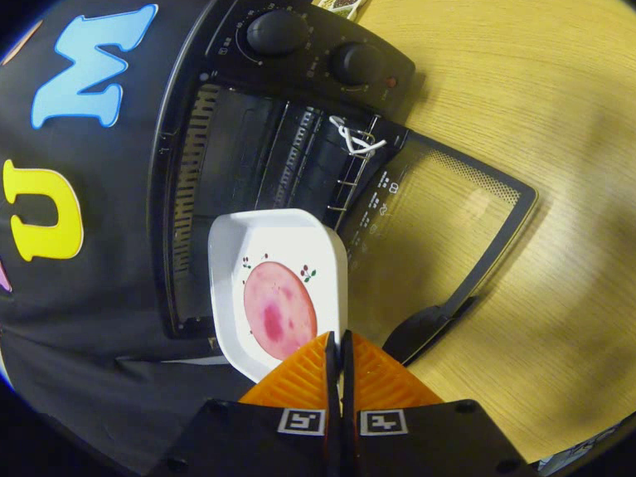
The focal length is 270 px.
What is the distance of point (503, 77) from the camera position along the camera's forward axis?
0.127 meters

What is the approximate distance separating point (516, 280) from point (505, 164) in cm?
9.1

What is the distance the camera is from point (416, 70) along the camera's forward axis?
0.611 feet

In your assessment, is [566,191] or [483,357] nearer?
[566,191]

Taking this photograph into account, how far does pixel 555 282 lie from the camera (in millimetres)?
115

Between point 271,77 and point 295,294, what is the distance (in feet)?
0.509

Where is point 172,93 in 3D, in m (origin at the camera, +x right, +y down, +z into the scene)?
(-0.087, -0.092, 0.114)

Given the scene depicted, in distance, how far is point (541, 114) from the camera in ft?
0.368

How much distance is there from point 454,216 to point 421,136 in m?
0.069

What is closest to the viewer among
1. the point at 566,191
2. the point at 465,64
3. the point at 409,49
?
the point at 566,191

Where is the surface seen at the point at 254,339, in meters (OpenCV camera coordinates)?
(-0.054, 0.096, 0.204)

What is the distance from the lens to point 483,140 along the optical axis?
0.152 meters

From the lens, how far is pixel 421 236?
193 millimetres

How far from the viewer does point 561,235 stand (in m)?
0.113

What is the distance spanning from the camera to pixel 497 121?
141 mm

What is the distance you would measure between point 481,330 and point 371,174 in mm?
154

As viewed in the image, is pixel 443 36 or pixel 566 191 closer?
pixel 566 191
